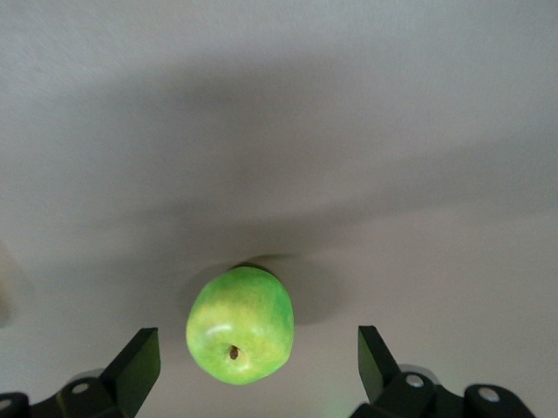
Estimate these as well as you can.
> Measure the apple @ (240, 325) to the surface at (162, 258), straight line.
The Euclidean distance from the apple @ (240, 325) to the surface at (162, 258) measures 9.8 cm.
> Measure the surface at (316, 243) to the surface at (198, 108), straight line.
The Euclidean distance from the surface at (316, 243) to the surface at (198, 108) measures 13.1 cm.
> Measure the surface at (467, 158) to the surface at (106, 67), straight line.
The Euclidean distance from the surface at (467, 158) to the surface at (106, 67) measures 24.0 cm.
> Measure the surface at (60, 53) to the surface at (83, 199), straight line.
The Euclidean distance from the surface at (60, 53) to the surface at (83, 199) measures 10.4 cm.
